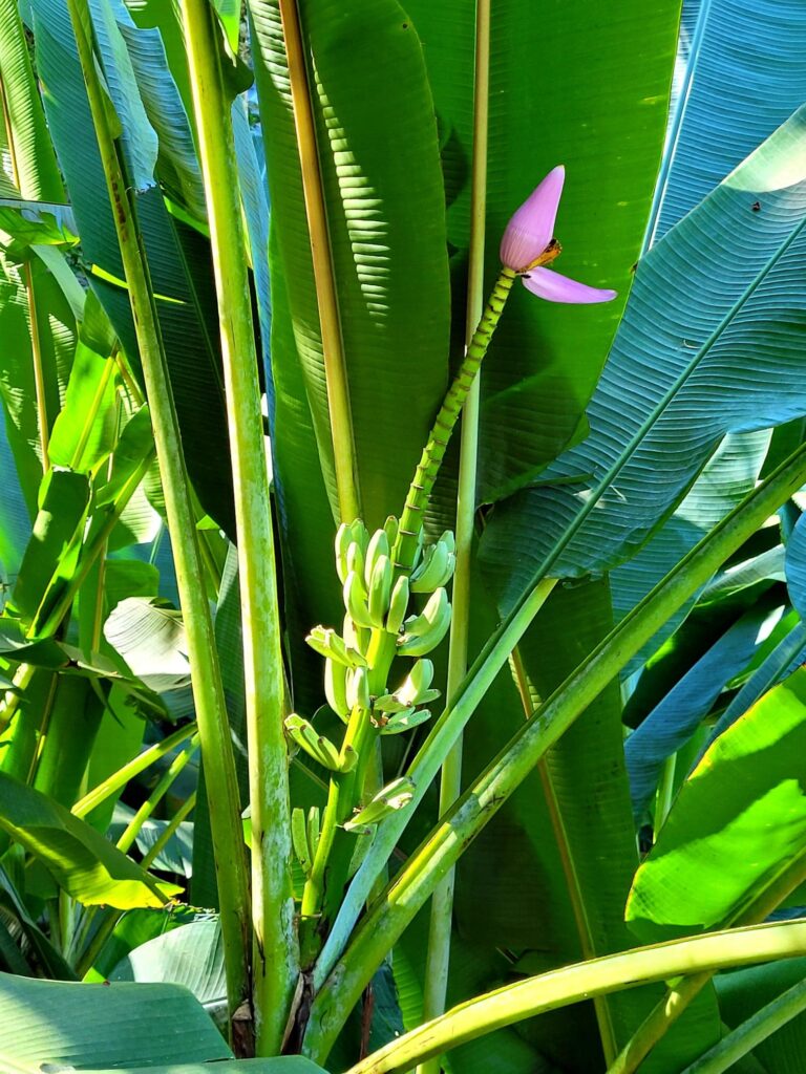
Of the two, the cluster of banana at x=373, y=659 and the thick green stem at x=464, y=527, which one is farther back?
Ranking the cluster of banana at x=373, y=659 and the thick green stem at x=464, y=527 by depth, the farther comes out as the thick green stem.
I'd like to know the distance between the ridged flower stem at x=446, y=426 and the thick green stem at x=464, y=527. (in feet)
The estimated distance from the thick green stem at x=464, y=527 to the ridged flower stem at x=446, y=426 is 0.8 ft.
Can you see whether the ridged flower stem at x=446, y=426 or the point at x=320, y=611 is farther from the camera?
In this photo, of the ridged flower stem at x=446, y=426 and the point at x=320, y=611, the more distant one is the point at x=320, y=611.
distance camera the unripe banana at x=383, y=804
(in feet)
The distance from the camera to the unripe banana at x=383, y=804 is 4.1 ft.
How far away from the viewer does the point at x=560, y=15 sit in feet?
The point at x=560, y=15 appears at a camera distance of 4.5 ft.
Which is farther away in this picture, the point at x=719, y=847 or the point at x=527, y=813?
Between the point at x=719, y=847 and the point at x=527, y=813, the greater distance from the camera belongs to the point at x=527, y=813.
